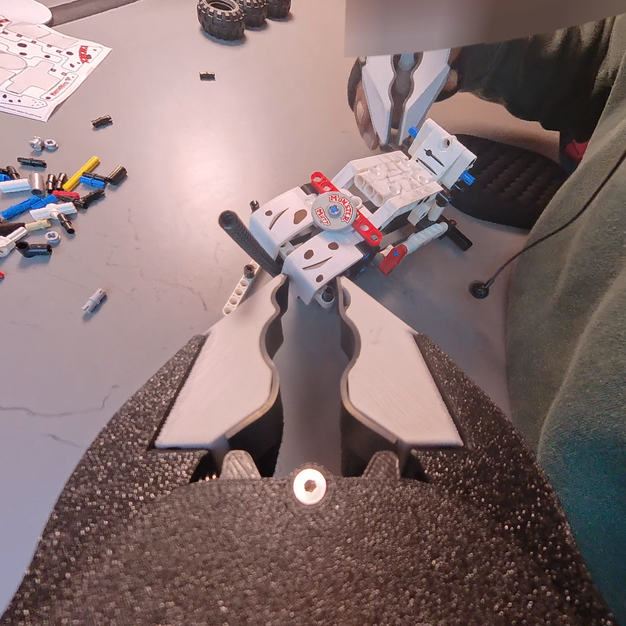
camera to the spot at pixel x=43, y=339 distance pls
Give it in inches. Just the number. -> 6.6
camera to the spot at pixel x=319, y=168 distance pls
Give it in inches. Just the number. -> 11.1
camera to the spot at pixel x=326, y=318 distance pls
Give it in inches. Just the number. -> 8.3
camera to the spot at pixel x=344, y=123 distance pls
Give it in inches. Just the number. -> 12.8
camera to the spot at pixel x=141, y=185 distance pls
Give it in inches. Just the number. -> 9.1
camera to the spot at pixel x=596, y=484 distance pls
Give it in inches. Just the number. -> 5.7
